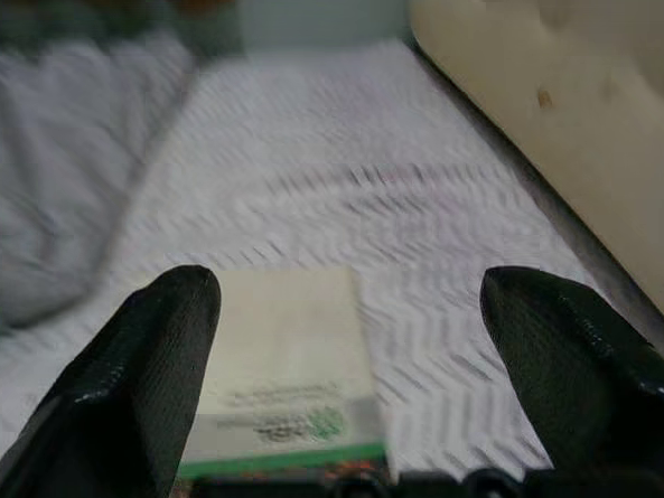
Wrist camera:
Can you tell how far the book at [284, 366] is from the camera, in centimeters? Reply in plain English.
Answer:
Along the camera's viewing axis, the book at [284, 366] is 35.1 cm out.
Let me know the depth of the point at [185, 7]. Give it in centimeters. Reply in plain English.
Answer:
The camera sees the point at [185, 7] at a depth of 76.0 cm.
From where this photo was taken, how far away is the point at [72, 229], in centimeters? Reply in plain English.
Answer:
The depth of the point at [72, 229] is 44.4 cm.
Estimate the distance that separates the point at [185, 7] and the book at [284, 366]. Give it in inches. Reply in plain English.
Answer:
The point at [185, 7] and the book at [284, 366] sit about 26.8 in from each other.
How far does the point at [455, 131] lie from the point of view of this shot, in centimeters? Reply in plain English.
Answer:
In camera coordinates, the point at [455, 131] has a depth of 63.6 cm.
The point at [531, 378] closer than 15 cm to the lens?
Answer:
yes
